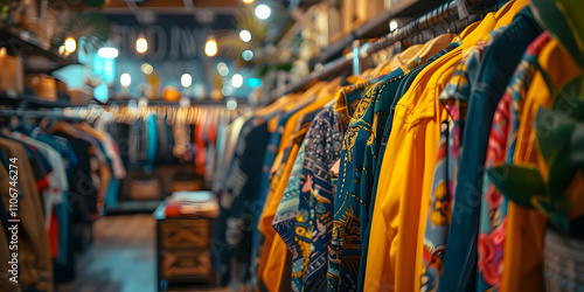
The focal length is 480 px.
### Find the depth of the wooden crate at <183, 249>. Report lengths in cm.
Approximately 361 centimetres.

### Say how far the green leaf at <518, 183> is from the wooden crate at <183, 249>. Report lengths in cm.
Approximately 295 centimetres.

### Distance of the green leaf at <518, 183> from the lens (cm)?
Approximately 106 centimetres.

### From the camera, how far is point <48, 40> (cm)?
Approximately 279 centimetres.

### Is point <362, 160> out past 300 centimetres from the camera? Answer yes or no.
No.

